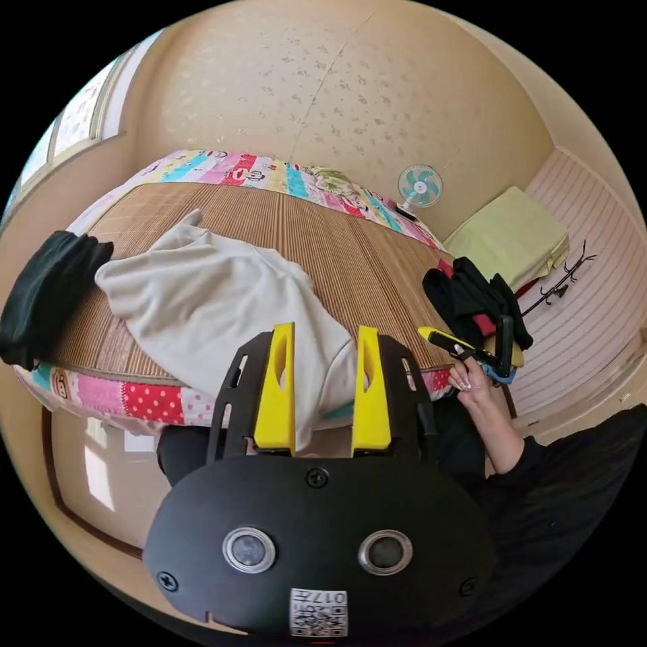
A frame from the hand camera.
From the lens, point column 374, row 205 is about 47.2 inches away.
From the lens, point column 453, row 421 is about 17.9 inches away.
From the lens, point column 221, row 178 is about 26.4 inches away.
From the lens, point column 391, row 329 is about 19.7 inches away.
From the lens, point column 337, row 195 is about 40.5 inches away.
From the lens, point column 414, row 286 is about 27.5 inches away.
